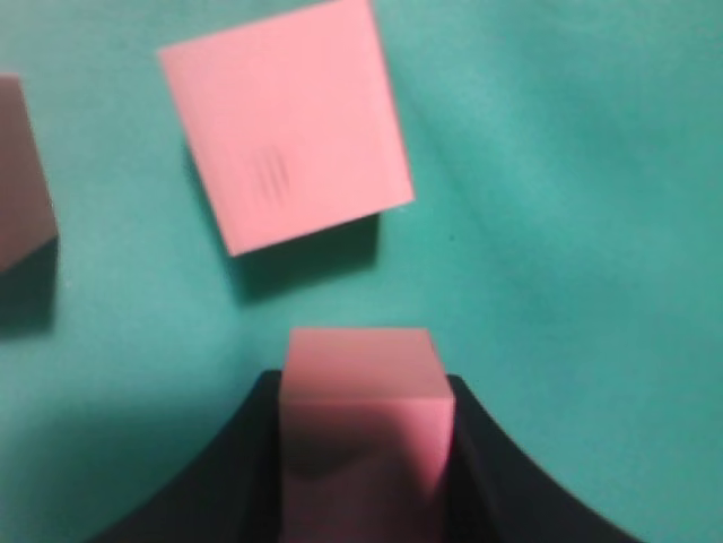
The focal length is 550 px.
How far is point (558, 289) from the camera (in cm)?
13.1
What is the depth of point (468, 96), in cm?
11.4
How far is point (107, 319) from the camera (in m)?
0.114
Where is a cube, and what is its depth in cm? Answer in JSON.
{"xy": [282, 96], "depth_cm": 7.9}
